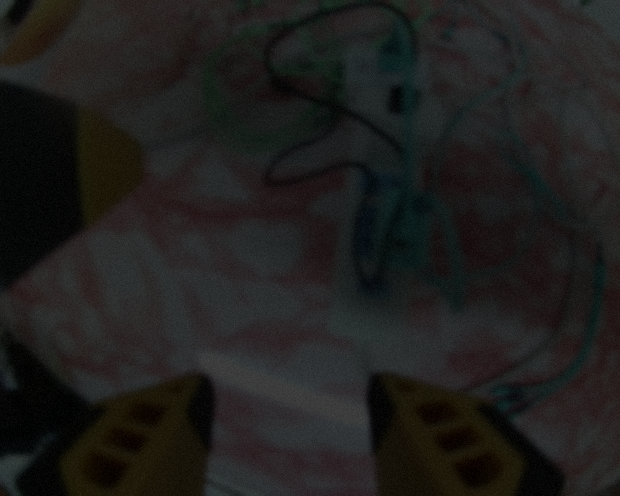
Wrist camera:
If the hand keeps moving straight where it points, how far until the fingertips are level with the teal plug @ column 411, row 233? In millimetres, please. 78 mm
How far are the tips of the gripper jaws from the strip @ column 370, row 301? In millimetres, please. 117 mm
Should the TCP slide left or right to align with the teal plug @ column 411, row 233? right
